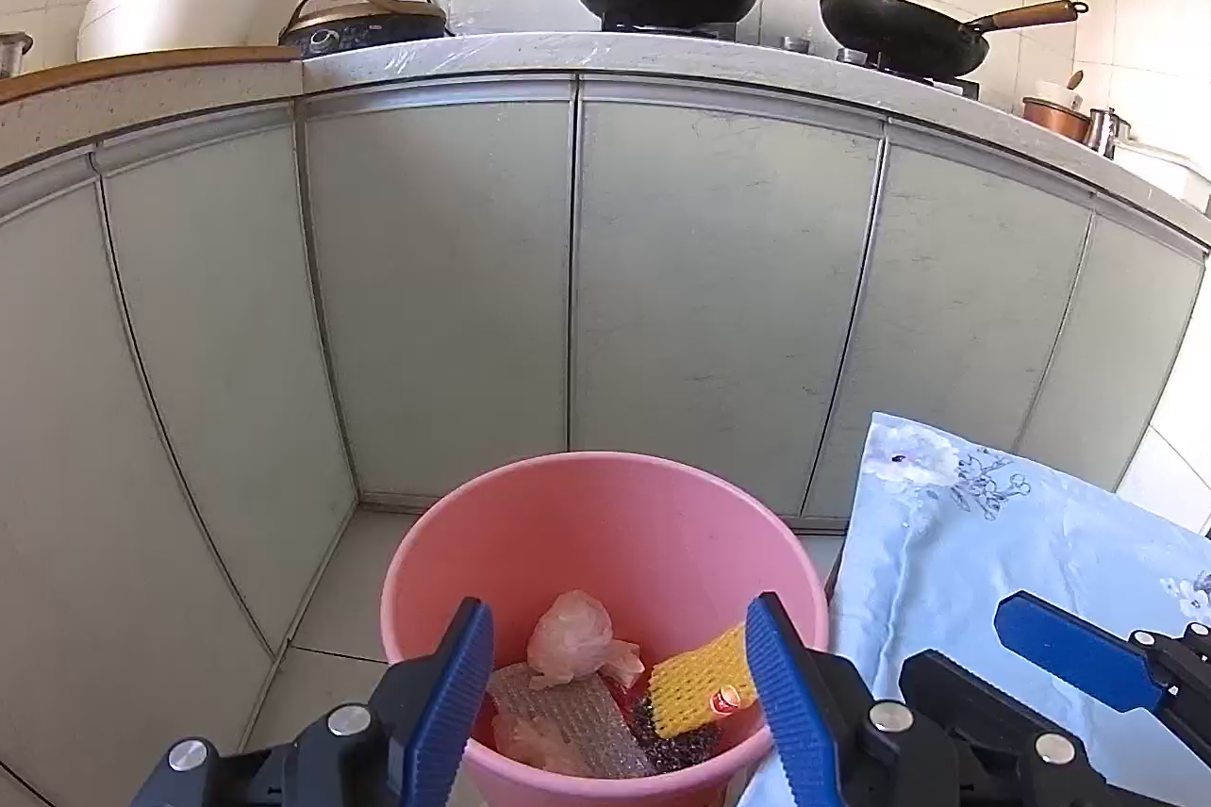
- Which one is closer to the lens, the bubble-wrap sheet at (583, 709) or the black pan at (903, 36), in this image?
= bubble-wrap sheet
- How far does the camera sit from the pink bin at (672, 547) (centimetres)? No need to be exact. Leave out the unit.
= 39
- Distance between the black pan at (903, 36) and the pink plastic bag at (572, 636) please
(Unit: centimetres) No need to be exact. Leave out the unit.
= 98
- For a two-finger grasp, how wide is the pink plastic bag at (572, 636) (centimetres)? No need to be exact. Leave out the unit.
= 6
